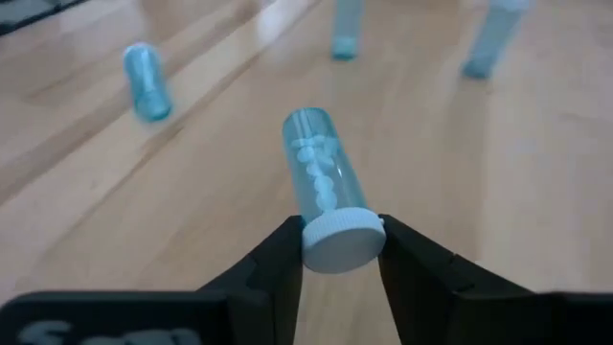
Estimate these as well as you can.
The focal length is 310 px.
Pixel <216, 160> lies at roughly 18.6 cm from the camera.
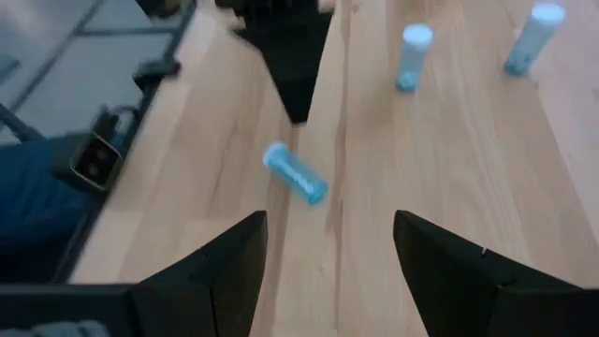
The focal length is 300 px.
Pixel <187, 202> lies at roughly 28.6 cm from the camera.
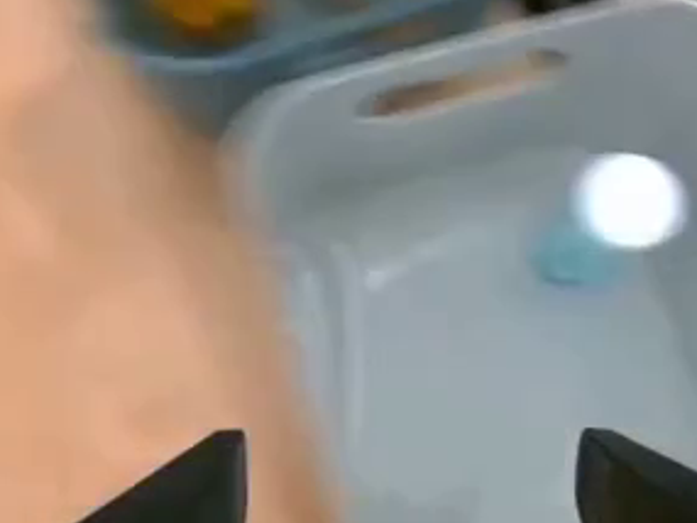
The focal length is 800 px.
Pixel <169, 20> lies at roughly 28.1 cm from the camera.
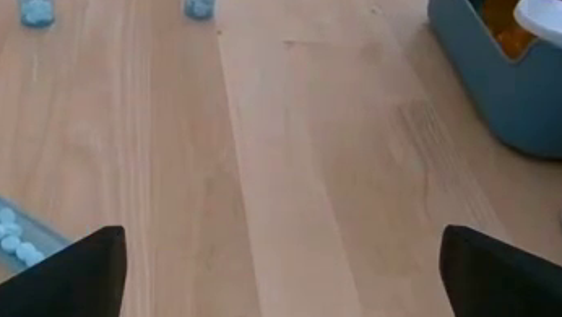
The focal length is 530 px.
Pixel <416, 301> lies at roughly 25.0 cm from the camera.
